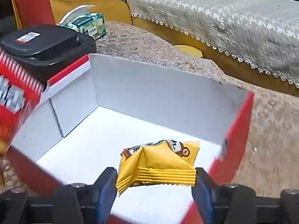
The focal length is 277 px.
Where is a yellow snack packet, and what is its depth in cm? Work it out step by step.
Position in the image: (157, 162)
Edge pixels: (155, 143), (160, 184)
Size in pixels = √((160 − 155)² + (184 − 143)²) = 41 px
Real size ≈ 2.2 cm
Distance from the camera = focal length × real size / size in pixels = 277 × 2.2 / 41 = 14.9 cm
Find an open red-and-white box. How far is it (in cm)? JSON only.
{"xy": [235, 131], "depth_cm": 28.1}
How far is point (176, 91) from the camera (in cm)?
39.3
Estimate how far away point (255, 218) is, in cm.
7.3
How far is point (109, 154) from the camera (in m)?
0.411
